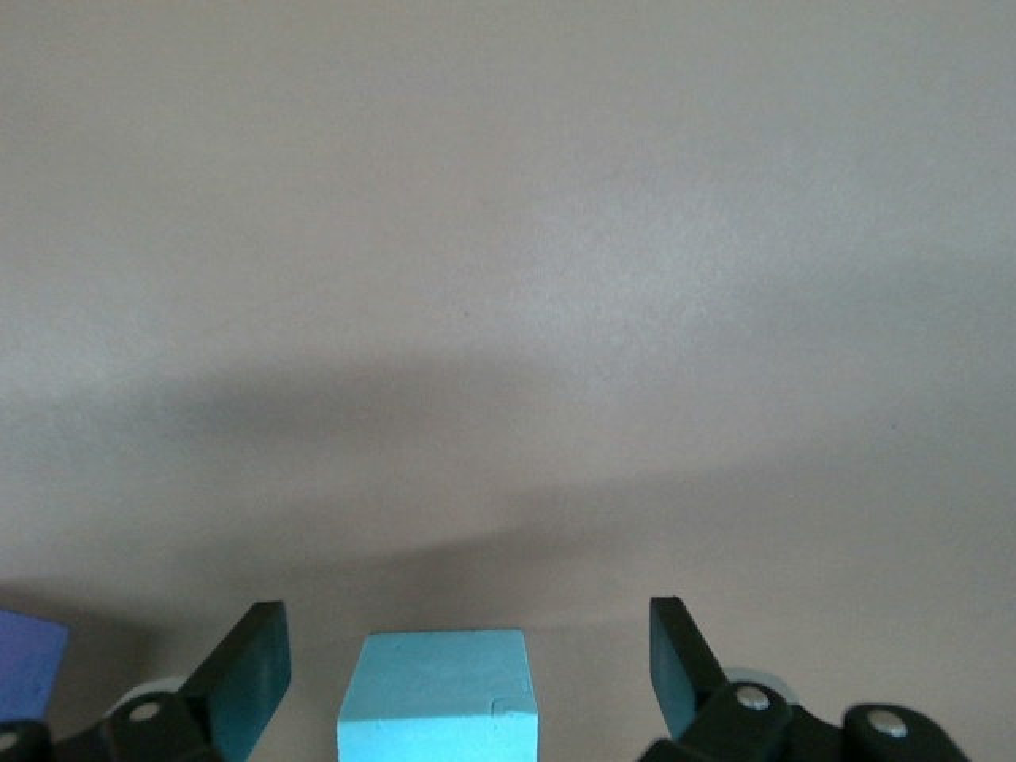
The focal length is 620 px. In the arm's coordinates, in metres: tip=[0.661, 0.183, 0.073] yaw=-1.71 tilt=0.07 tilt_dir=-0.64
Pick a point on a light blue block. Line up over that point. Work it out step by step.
Light blue block: pixel (437, 699)
Going straight down, the gripper lands at: (475, 524)
Gap right in the picture ~ -0.012 m
Gap up in the picture ~ -0.045 m
Picture right, in the arm's axes = (cos(yaw), sin(yaw)) = (cos(-1.71), sin(-1.71)) = (-0.139, -0.990)
Picture up, in the arm's axes = (-sin(yaw), cos(yaw)) = (0.990, -0.139)
Move = gap right * picture right + gap up * picture up = -0.012 * (-0.139, -0.990) + (-0.045) * (0.990, -0.139) = (-0.043, 0.018) m
Goal = tip + move = (0.661, 0.183) + (-0.043, 0.018) = (0.618, 0.201) m
Distance to move = sqrt((-0.043)**2 + 0.018**2) = 0.047 m
Already lined up (within 0.02 m)? 0.047 >= 0.02, so no
